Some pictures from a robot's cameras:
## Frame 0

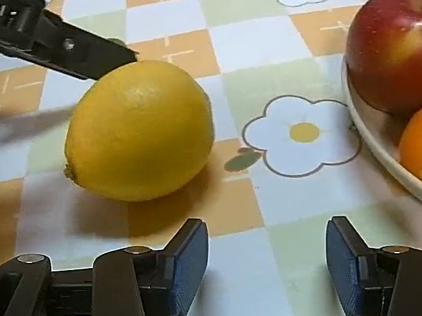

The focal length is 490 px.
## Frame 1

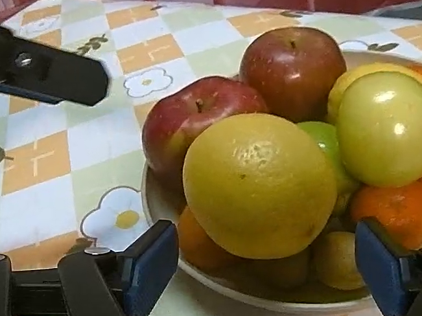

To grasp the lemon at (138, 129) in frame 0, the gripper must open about 5.9 cm.
